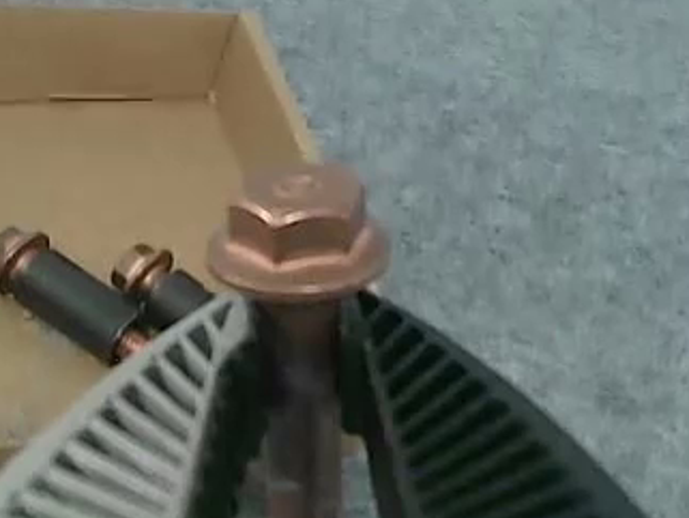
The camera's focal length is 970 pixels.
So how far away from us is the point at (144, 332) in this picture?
271 millimeters
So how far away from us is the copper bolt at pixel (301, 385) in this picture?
117 millimeters
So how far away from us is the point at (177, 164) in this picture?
333 millimeters
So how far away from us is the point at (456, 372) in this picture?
108 millimeters
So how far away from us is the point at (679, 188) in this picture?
403 millimeters
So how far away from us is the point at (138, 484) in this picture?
92 millimeters
